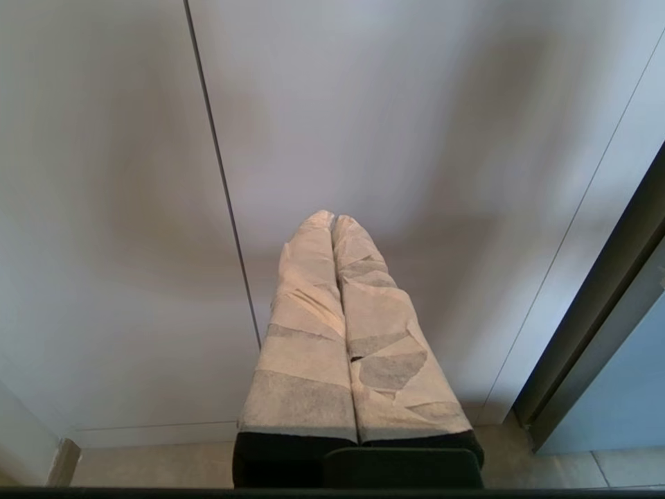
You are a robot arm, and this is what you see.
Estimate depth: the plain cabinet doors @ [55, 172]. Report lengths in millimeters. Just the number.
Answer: 469
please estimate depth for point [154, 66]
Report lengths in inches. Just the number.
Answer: 16.2
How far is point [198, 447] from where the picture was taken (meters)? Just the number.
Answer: 1.007
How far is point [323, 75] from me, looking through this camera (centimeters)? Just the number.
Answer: 44.4
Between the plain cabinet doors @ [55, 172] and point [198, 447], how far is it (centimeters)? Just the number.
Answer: 76.4
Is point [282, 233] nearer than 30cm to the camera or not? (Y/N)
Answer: N
